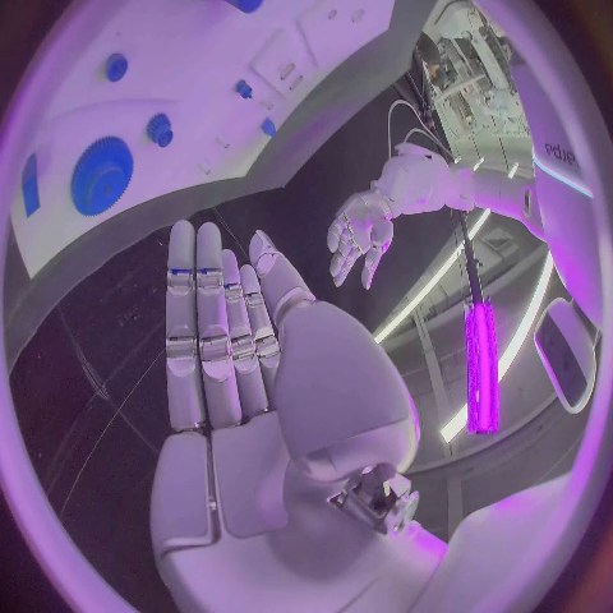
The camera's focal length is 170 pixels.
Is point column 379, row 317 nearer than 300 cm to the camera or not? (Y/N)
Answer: Y
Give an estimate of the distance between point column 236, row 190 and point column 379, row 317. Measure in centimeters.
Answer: Just about 121.5 cm.
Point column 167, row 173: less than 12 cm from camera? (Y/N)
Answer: N
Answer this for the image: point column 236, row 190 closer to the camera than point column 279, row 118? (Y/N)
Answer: N
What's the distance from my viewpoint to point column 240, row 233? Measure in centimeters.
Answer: About 84.6 cm from the camera.
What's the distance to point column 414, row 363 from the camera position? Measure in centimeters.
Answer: Roughly 255.4 cm from the viewpoint.
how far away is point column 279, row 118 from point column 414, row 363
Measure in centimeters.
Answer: About 324.8 cm apart.
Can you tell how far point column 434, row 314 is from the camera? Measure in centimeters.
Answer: I'd estimate 253.8 cm.
